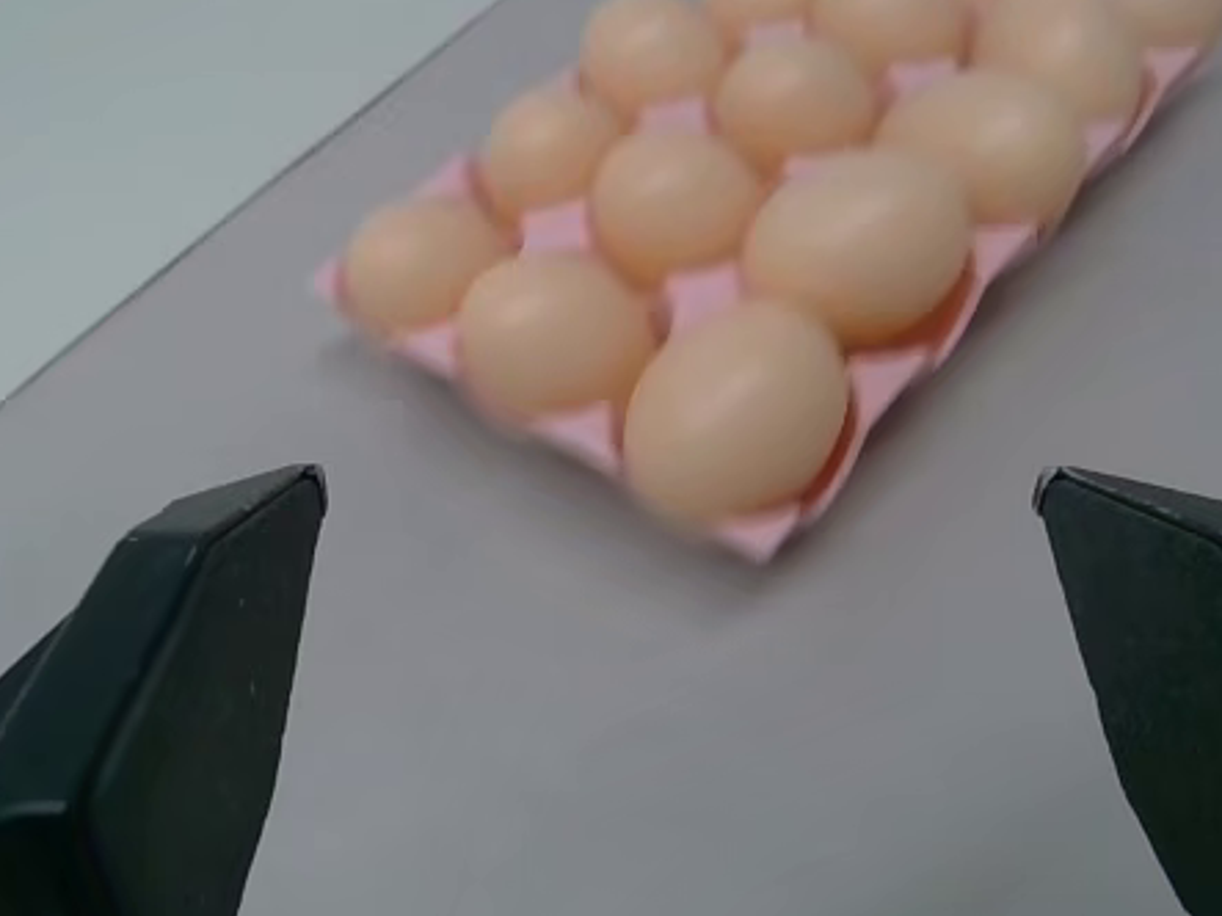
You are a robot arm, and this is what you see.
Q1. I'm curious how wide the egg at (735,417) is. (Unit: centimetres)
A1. 3.8 centimetres

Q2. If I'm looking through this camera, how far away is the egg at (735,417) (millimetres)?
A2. 197 millimetres

